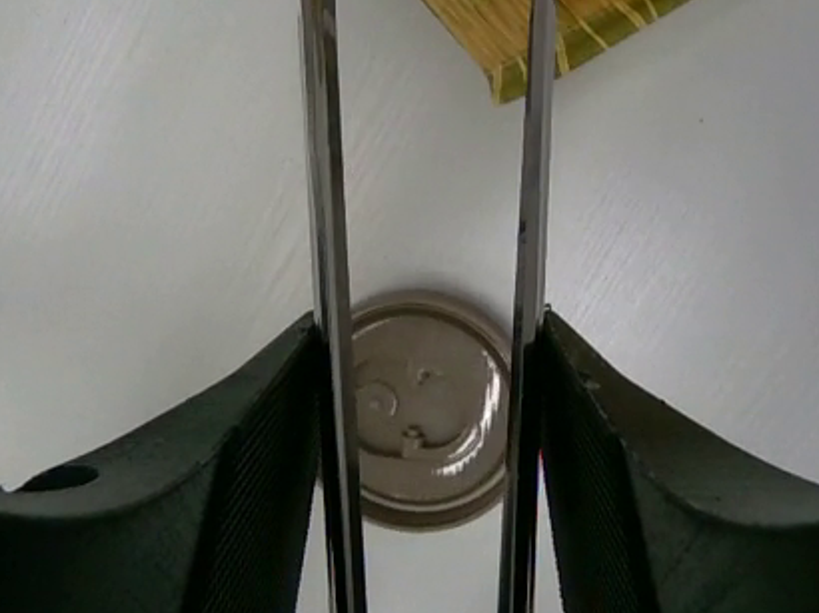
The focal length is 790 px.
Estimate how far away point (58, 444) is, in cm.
41.3
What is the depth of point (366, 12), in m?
0.358
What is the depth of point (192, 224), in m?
0.384
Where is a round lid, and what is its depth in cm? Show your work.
Location: (432, 362)
Edge pixels: (431, 296), (431, 528)
Span in pixels = 528 - 296 = 232 px
True span ≈ 11.6 cm
Distance = focal length · true span / span in pixels = 790 · 11.6 / 232 = 39.5 cm
